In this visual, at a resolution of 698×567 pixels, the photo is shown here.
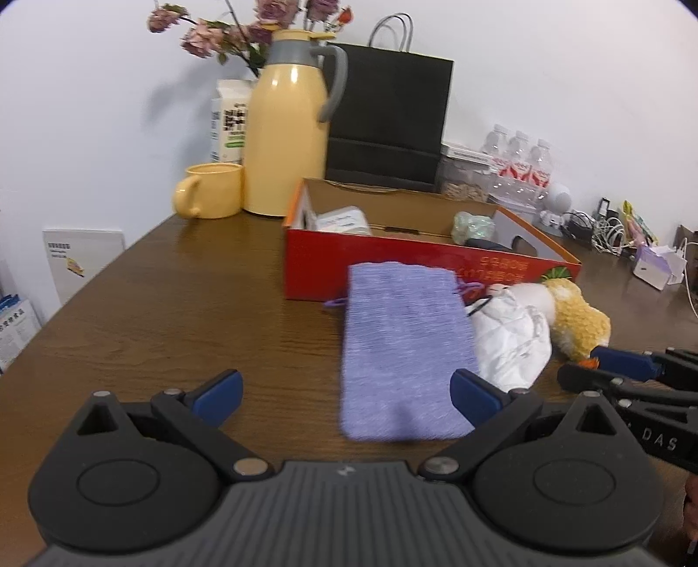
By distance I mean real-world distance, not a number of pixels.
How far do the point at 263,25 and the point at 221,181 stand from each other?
11.12 inches

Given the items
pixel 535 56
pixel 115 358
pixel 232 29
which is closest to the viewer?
pixel 115 358

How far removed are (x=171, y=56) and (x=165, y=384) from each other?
80.6 centimetres

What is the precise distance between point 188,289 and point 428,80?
21.99 inches

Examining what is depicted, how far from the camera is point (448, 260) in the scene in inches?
11.37

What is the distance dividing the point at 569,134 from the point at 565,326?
710mm

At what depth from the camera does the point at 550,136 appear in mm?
654

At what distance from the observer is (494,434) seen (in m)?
0.070

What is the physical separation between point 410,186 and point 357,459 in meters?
0.563

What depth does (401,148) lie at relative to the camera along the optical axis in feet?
1.944

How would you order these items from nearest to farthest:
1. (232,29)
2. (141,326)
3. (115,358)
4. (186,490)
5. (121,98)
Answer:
(186,490)
(115,358)
(141,326)
(232,29)
(121,98)

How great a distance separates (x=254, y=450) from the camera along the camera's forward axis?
0.549 feet

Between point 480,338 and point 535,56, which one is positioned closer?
point 480,338

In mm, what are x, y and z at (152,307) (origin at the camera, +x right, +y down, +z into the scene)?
(-183, 15, 268)

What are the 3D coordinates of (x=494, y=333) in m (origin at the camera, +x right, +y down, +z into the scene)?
(0.115, 0.033, 0.237)

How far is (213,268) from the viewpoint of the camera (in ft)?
1.131

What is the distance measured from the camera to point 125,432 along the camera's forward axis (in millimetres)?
63

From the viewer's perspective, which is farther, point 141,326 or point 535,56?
point 535,56

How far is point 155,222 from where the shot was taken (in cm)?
78.1

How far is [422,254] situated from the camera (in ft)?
0.934

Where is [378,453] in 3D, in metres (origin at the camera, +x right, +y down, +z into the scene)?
(0.018, 0.095, 0.175)

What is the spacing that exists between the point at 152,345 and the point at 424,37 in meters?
0.776

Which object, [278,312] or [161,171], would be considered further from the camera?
[161,171]
